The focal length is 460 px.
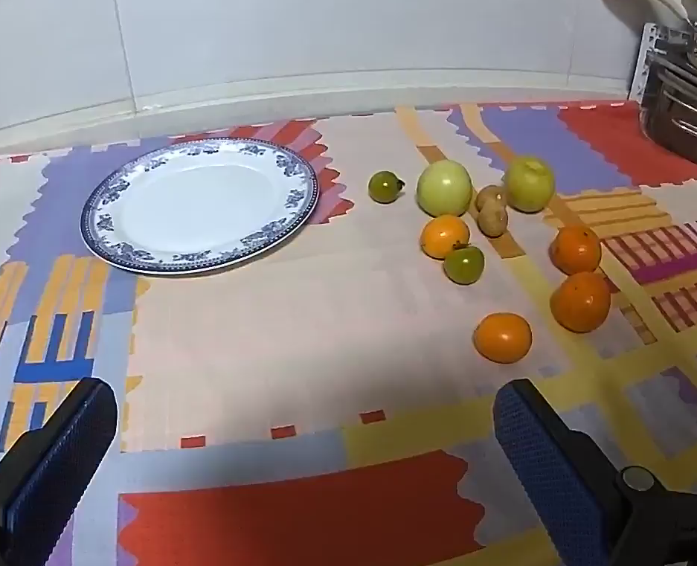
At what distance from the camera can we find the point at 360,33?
1.542 feet

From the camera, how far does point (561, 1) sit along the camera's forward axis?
476 mm

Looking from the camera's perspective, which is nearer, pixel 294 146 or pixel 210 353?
pixel 210 353

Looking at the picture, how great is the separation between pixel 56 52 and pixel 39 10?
0.186ft

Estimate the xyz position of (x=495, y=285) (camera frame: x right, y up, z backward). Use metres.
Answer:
(0.109, -0.003, -0.329)

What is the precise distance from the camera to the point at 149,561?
0.582ft

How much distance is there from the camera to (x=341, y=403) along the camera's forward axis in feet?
0.837

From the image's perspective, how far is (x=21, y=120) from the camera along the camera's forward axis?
1.392ft

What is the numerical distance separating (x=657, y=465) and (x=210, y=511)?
0.254m

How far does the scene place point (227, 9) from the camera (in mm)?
415

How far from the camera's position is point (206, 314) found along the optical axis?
0.302 m

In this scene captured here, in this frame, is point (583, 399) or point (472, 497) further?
point (583, 399)

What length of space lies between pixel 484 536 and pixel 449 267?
186 millimetres

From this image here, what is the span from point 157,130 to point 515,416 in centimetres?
50.2

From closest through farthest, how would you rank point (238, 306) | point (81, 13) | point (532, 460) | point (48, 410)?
1. point (532, 460)
2. point (48, 410)
3. point (238, 306)
4. point (81, 13)

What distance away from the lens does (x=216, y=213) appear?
383 millimetres

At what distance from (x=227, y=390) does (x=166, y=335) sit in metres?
0.064

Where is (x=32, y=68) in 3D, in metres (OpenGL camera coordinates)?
(-0.360, 0.244, -0.388)

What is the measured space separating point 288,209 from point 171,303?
12.7 cm

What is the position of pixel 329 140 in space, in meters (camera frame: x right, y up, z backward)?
(-0.019, 0.158, -0.491)

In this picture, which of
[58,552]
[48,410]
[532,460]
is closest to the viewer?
[532,460]

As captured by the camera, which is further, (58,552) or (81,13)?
(81,13)

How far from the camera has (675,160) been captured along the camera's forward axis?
49.7cm
